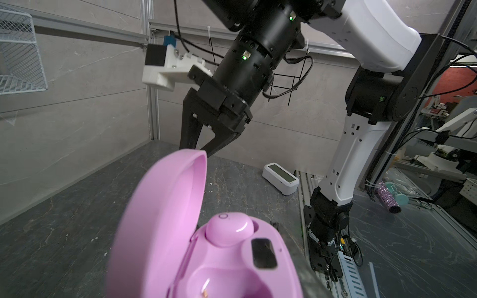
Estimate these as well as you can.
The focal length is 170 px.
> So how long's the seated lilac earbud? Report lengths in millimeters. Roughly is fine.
21 millimetres
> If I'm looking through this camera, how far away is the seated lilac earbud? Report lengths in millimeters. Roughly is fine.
68 millimetres
